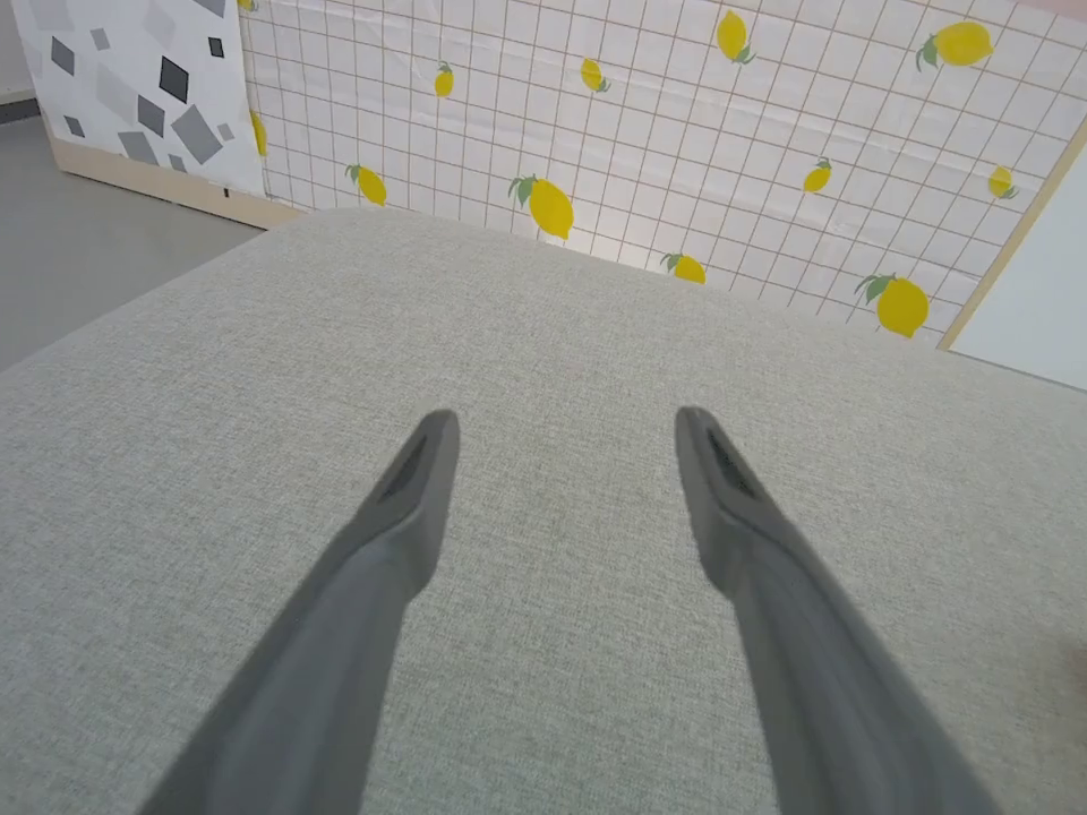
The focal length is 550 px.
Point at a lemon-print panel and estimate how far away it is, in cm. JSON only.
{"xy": [615, 137], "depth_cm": 85.7}
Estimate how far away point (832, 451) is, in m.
0.275
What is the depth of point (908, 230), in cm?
81.4
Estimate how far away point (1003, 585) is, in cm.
22.1
